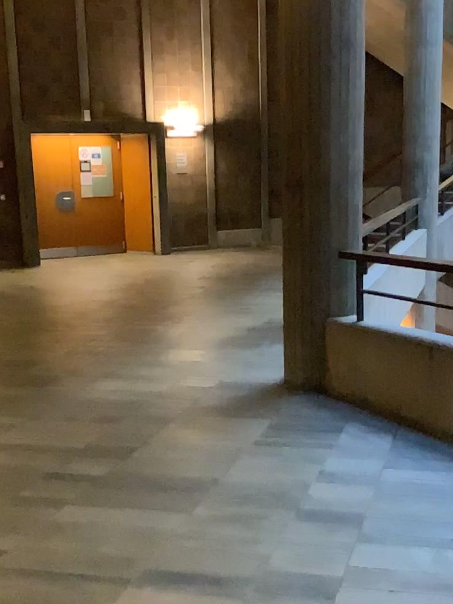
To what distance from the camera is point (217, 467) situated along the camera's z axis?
4.88 metres

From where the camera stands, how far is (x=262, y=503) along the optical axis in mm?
4352

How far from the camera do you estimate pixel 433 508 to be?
4210 millimetres

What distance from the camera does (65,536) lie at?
401cm
